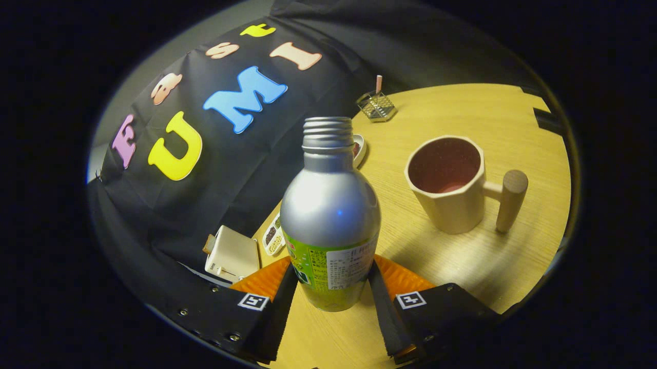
Input: I'd like the distance from the camera to the cream faceted cup at pixel [445, 182].
Output: ~17cm.
Input: Tell me the distance from the camera to the surface at [237, 127].
Output: ~57cm.
Input: Which lies at a shorter distance from the camera: the surface at [334, 111] or the silver aluminium bottle at pixel [330, 205]?
Output: The silver aluminium bottle at pixel [330, 205].
Input: Taking depth into account, what's the distance between the silver aluminium bottle at pixel [330, 205] and the surface at [237, 127]?
Output: ~70cm.
Input: Length of the straight line joining the surface at [433, 169] and the cream faceted cup at pixel [445, 182]?
Output: ~3cm.
Input: Can you tell how far the surface at [239, 189] is from the camera?
Output: ~62cm.
